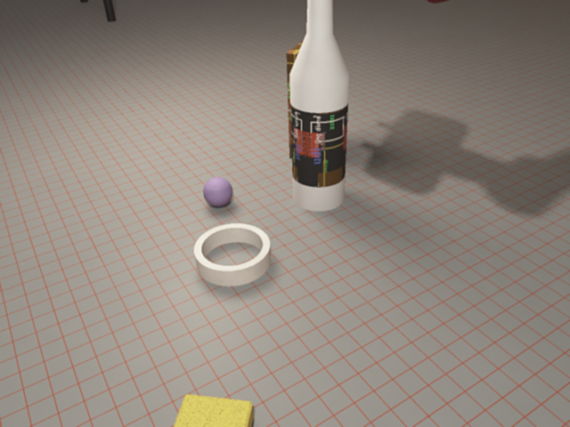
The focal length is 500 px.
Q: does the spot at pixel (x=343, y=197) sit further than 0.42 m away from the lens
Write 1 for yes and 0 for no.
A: 1
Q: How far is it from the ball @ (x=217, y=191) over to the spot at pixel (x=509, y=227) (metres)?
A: The direct distance between the ball @ (x=217, y=191) and the spot at pixel (x=509, y=227) works out to 0.399 m.
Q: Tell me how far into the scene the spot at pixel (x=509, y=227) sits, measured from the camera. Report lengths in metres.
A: Measured from the camera, the spot at pixel (x=509, y=227) is 0.664 m away.
